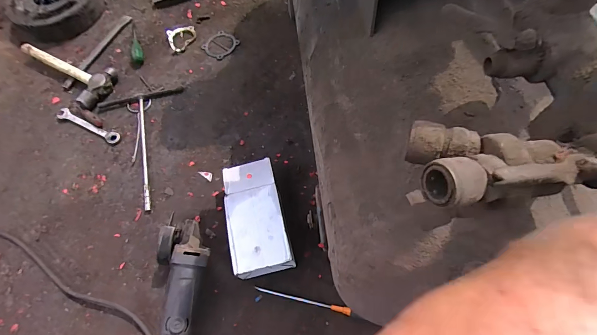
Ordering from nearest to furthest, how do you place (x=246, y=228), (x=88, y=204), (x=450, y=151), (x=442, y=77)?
1. (x=450, y=151)
2. (x=442, y=77)
3. (x=246, y=228)
4. (x=88, y=204)

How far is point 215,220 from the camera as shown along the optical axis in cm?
66.0

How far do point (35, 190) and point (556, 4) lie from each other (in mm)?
894

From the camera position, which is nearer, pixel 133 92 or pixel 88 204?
pixel 88 204

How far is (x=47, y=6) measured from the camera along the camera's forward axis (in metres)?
0.932

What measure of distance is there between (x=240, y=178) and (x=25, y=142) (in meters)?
0.563

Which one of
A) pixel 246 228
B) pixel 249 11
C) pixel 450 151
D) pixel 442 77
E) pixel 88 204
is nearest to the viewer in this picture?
pixel 450 151

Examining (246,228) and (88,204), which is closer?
(246,228)

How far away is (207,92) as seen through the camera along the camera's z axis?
822 millimetres

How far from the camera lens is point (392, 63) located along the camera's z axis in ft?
1.000

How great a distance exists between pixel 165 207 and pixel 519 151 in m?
0.659

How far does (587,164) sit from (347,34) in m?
0.267

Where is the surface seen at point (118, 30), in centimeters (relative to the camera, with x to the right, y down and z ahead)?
(-52.9, -40.3, 95.7)

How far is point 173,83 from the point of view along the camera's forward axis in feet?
2.761

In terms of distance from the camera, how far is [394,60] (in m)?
0.305

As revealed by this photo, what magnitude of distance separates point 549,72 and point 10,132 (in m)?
1.043

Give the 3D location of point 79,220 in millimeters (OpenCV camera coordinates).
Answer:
(-451, 108, 670)

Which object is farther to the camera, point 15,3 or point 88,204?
point 15,3

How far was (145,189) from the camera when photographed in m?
0.693

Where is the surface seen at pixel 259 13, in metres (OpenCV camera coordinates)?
(-0.112, -0.444, 0.936)

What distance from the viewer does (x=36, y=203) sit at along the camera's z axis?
690 mm

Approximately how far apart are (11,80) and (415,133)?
1.136m

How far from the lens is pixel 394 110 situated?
11.33 inches
